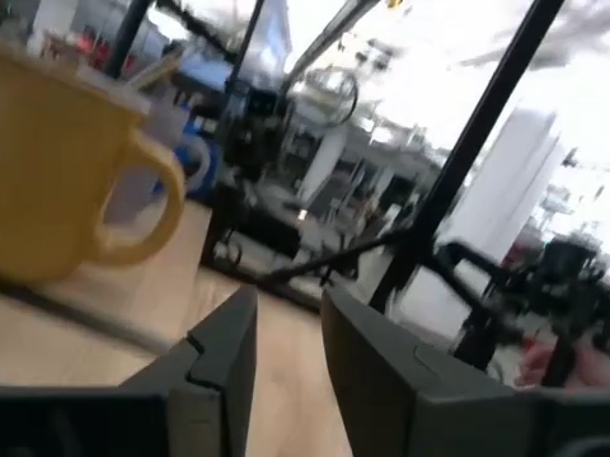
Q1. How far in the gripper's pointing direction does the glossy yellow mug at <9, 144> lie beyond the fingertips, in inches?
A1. The forward distance from the fingertips along the approach axis to the glossy yellow mug at <9, 144> is 2.7 in.

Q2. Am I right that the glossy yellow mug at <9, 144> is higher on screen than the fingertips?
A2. Yes.

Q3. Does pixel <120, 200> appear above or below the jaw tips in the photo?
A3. Pixel <120, 200> appears above the jaw tips in the photo.

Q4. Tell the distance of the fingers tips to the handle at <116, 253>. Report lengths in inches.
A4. From the fingertips, the distance to the handle at <116, 253> comes to 5.0 in.

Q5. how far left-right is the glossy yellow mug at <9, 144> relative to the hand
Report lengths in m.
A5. The horizontal offset in the image from the tool tip to the glossy yellow mug at <9, 144> is 0.108 m to the left.

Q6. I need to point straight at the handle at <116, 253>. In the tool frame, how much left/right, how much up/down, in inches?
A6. In the tool frame, pointing the fingers straight at the handle at <116, 253> calls for a shift of 3.2 in to the left and 1.0 in down.

